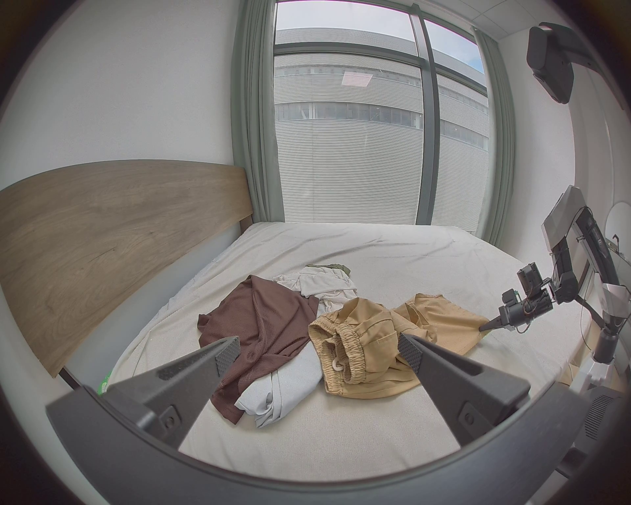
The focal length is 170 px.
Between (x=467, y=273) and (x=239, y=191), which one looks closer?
(x=467, y=273)

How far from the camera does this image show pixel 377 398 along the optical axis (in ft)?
0.813

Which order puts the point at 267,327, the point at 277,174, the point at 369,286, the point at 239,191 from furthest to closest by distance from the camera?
the point at 277,174 > the point at 239,191 > the point at 369,286 > the point at 267,327

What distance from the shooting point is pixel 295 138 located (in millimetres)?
1286

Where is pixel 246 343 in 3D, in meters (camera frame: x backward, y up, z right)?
(-0.319, -0.190, -0.145)

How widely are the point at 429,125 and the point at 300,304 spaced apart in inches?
71.49

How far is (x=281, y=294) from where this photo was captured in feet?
1.525

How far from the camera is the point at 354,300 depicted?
355 millimetres

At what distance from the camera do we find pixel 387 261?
75.2 centimetres

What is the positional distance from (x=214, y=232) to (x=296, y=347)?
0.769 m

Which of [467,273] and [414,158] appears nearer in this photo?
[467,273]

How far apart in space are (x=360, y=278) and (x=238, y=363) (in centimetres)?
49.7

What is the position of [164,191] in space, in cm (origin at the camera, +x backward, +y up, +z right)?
(-48.6, 23.1, -56.5)

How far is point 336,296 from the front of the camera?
0.482m

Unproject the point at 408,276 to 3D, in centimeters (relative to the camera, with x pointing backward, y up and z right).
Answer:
(-62.9, -9.7, 37.5)

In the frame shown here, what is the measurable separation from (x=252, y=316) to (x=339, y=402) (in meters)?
0.266

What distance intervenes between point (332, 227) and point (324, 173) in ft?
1.696

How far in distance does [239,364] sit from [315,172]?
4.783 ft

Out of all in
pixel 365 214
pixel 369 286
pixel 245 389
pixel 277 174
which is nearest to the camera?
pixel 245 389

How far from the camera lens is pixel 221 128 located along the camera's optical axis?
3.046ft

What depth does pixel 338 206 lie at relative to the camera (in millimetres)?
1502

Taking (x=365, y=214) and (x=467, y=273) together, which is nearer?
(x=467, y=273)

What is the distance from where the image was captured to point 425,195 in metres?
1.395
